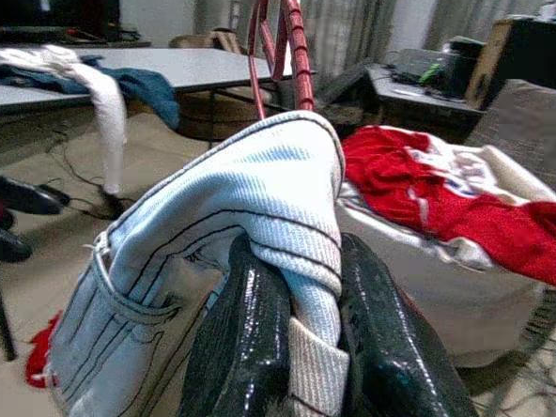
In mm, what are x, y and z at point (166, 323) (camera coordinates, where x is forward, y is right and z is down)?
(127, -38, 39)

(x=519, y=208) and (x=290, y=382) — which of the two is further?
(x=519, y=208)

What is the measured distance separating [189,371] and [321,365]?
2.2cm

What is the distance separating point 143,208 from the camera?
4.29 inches

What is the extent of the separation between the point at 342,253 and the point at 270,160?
26mm

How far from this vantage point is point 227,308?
6.5cm

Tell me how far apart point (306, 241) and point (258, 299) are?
1.4 cm

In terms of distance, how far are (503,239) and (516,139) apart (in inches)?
18.99

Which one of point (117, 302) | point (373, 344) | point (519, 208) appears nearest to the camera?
point (373, 344)

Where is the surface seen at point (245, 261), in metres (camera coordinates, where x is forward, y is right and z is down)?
(0.074, -0.006, 0.011)

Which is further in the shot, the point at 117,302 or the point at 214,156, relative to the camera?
the point at 117,302

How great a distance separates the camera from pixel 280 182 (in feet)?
0.25

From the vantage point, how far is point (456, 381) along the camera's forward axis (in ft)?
0.19

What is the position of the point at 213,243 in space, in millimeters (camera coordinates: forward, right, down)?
(101, -17, 9)

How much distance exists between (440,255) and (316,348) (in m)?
0.53

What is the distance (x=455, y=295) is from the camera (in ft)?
1.93

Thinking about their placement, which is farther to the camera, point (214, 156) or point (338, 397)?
point (214, 156)

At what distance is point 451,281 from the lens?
56.6 centimetres

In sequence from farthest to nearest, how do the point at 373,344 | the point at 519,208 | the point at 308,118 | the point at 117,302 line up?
1. the point at 519,208
2. the point at 117,302
3. the point at 308,118
4. the point at 373,344

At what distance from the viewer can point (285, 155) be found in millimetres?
82

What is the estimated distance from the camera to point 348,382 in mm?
63

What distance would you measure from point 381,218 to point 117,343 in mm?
534

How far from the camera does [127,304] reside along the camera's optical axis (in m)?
0.12
